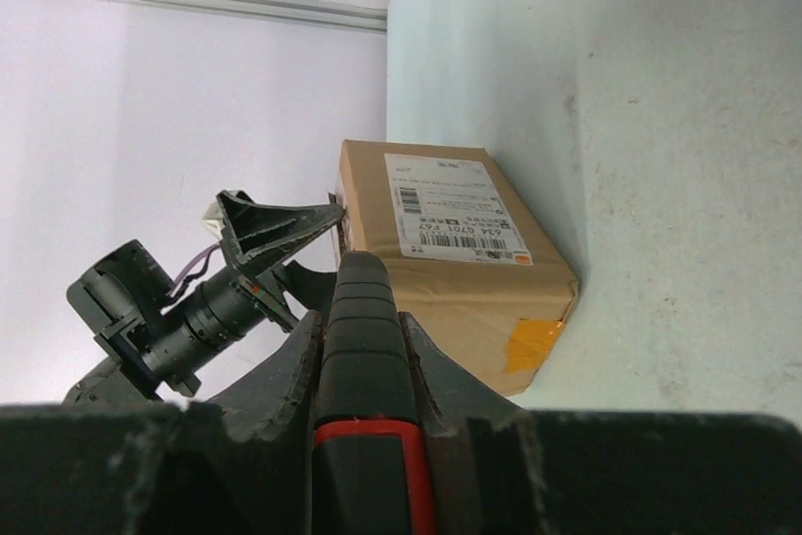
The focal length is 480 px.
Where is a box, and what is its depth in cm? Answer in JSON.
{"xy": [482, 278], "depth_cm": 25.5}
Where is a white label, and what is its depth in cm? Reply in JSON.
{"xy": [456, 225], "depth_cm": 28.9}
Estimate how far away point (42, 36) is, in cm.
74.9
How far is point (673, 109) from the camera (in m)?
0.206
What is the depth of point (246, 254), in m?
0.344
